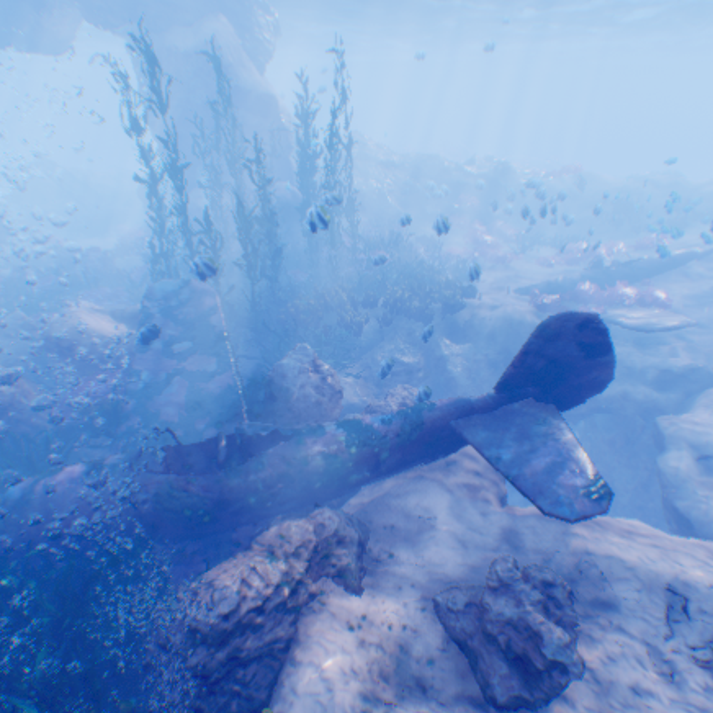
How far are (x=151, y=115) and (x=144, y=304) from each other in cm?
1891

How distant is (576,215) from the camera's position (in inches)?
1200

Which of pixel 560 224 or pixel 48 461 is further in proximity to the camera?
pixel 560 224

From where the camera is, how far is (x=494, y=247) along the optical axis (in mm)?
26477

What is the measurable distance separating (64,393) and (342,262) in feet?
36.9

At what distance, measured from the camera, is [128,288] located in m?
21.1

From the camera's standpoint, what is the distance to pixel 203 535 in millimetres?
8594

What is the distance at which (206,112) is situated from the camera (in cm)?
2529

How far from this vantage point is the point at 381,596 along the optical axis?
683cm

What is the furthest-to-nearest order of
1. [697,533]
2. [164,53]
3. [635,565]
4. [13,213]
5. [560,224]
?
[13,213] → [560,224] → [164,53] → [697,533] → [635,565]

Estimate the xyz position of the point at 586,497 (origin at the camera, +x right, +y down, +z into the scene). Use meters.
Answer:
(2.87, 1.76, 6.32)

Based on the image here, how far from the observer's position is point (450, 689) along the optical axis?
5665 millimetres

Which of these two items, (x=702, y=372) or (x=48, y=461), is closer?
(x=48, y=461)

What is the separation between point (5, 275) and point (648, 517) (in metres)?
25.8

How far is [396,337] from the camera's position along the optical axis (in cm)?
1591

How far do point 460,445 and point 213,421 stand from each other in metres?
5.00

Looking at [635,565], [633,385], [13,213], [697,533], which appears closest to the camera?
[635,565]

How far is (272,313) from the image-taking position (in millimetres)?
16707

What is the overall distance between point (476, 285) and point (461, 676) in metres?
18.1

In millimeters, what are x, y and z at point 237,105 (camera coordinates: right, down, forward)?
(-5298, -11376, 24328)

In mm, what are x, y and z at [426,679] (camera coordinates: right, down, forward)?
(793, 3617, 5747)

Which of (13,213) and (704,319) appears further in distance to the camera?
(13,213)

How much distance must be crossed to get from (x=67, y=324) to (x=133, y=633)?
8557mm
